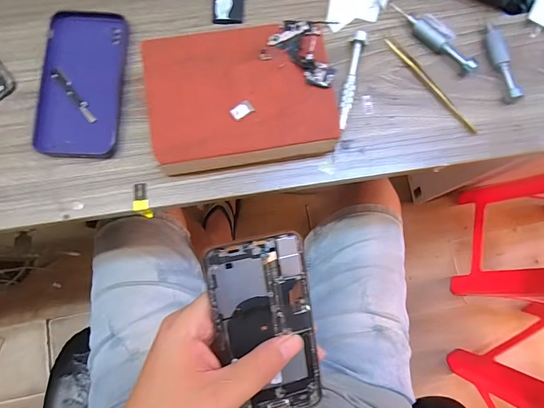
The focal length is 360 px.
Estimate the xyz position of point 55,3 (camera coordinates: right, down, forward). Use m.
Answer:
(-0.213, -0.199, 0.363)

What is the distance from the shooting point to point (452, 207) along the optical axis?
3.453ft

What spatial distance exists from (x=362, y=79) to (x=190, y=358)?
0.965 feet

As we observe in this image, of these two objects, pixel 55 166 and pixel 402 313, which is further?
pixel 402 313

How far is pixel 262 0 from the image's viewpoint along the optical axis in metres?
0.373

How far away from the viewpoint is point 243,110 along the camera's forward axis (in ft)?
1.004

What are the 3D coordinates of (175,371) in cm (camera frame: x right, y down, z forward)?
(-6.1, 10.7, 23.0)

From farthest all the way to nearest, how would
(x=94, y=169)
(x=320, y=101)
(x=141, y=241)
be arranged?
1. (x=141, y=241)
2. (x=94, y=169)
3. (x=320, y=101)

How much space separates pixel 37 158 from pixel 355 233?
39.8 cm

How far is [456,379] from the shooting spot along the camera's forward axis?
3.207 feet

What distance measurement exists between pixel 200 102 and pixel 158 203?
100 millimetres

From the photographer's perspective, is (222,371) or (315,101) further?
(315,101)

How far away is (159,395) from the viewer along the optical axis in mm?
228

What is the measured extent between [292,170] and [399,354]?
0.307m

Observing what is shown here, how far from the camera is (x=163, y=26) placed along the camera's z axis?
0.365 metres

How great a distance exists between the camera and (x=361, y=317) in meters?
0.470

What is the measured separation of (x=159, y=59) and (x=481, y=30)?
0.323m

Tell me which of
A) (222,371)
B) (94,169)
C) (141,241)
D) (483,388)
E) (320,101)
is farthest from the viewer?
(483,388)

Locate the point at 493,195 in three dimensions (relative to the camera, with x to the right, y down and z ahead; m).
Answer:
(0.585, -0.021, 0.914)

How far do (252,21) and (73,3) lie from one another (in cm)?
17.6

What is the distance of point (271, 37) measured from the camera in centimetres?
31.4

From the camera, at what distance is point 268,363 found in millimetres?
240

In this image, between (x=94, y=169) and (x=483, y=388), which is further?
(x=483, y=388)
